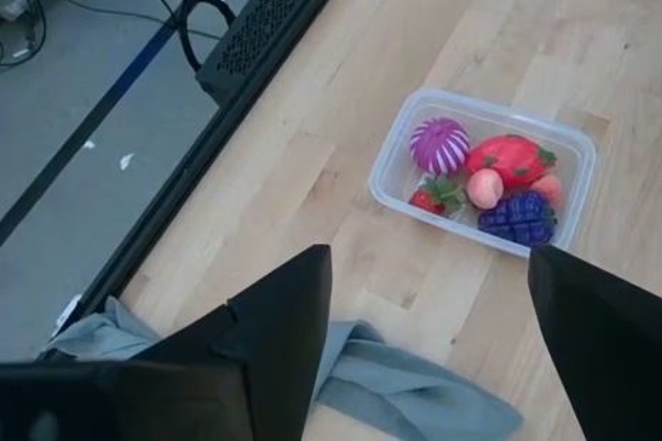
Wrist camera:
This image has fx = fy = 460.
(1) Which way, and how far, should the hand shift sideways to be centered on the visible produce located at (507, 154)?
Solution: The lateral shift required before the jaws line up with the visible produce located at (507, 154) is 3.4 inches right.
(2) From the tips of the fingers, how far forward along the approach axis is the visible produce located at (507, 154)?
Solution: The forward distance from the fingertips along the tool axis to the visible produce located at (507, 154) is 11.2 inches.
(3) how far left or right do the fingers have to go to be in line with the magenta striped ball located at (440, 143)
Solution: The side offset from the fingertips to the magenta striped ball located at (440, 143) works out to 1.3 inches right.
(4) What's the forward offset of the magenta striped ball located at (440, 143) from the fingertips along the tool axis?
Solution: Only counting the approach direction, the magenta striped ball located at (440, 143) is forward of the fingertip plane by 12.1 inches.
